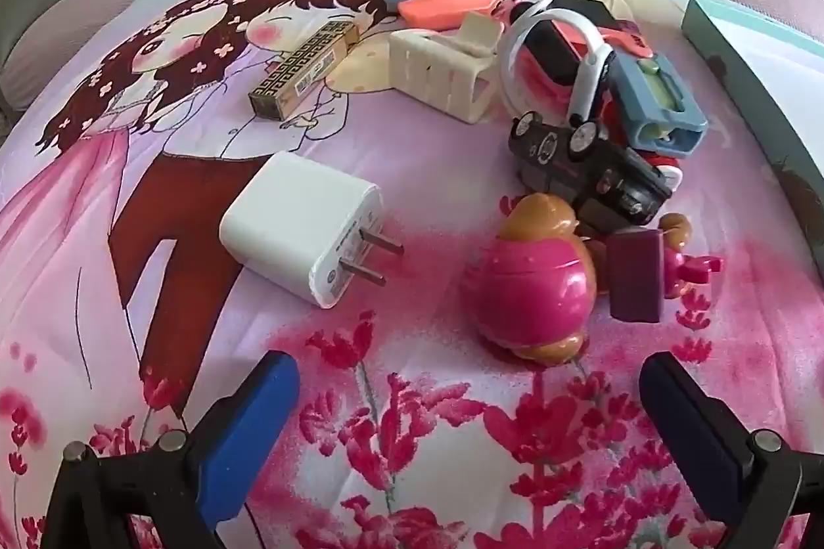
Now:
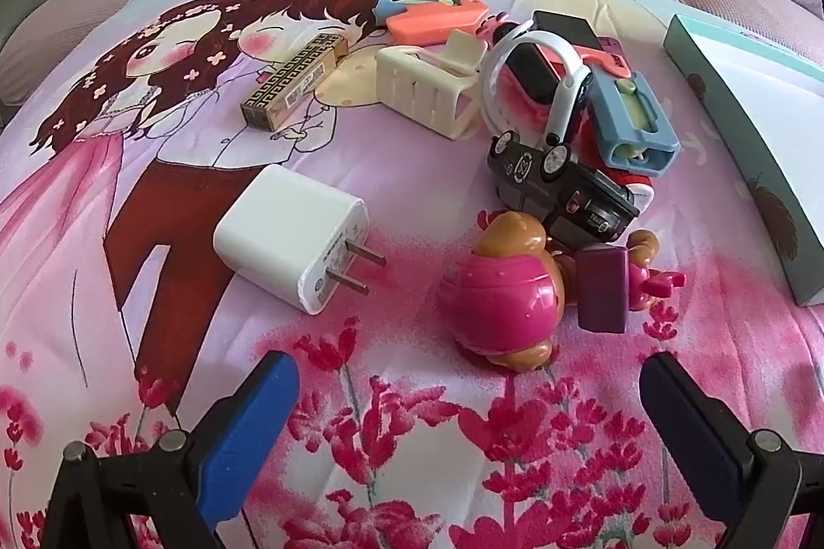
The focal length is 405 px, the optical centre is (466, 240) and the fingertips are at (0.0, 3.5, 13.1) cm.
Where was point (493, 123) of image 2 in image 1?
[512, 105]
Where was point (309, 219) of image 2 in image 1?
[321, 207]
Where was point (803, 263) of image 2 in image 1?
out of view
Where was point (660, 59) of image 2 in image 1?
[678, 42]
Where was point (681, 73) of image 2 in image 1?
[701, 56]
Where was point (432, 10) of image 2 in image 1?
out of view
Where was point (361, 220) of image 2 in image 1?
[375, 207]
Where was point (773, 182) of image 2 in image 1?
[800, 165]
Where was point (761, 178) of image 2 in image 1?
[788, 161]
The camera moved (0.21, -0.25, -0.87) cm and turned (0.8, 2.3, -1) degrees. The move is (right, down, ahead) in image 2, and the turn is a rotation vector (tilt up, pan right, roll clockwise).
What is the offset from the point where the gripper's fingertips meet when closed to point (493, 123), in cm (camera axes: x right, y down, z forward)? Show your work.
Match in image 1: (512, 105)
Lens distortion: too large to triangulate
Estimated depth: about 17.8 cm
Right of the camera: about 1.2 cm
Down from the camera: about -5.3 cm
From the fingertips = (right, down, depth) - fingertips = (1.2, -5.3, 17.8) - (0.0, 3.5, 13.1) = (1.2, -8.8, 4.7) cm
Between the fingers? no
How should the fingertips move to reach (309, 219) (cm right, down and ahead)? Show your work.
Match in image 1: (321, 207)
Lens distortion: small
Corrected for the turn = (321, 207) rotated by (-0.8, -2.3, 1) degrees = (303, 210)
Parallax in y = 210 - 219 = -9 px, too small to triangulate
Estimated depth: about 12.5 cm
Right of the camera: about -5.1 cm
Down from the camera: about -0.7 cm
From the fingertips = (right, down, depth) - fingertips = (-5.1, -0.7, 12.5) - (0.0, 3.5, 13.1) = (-5.1, -4.2, -0.6) cm
Between the fingers? no
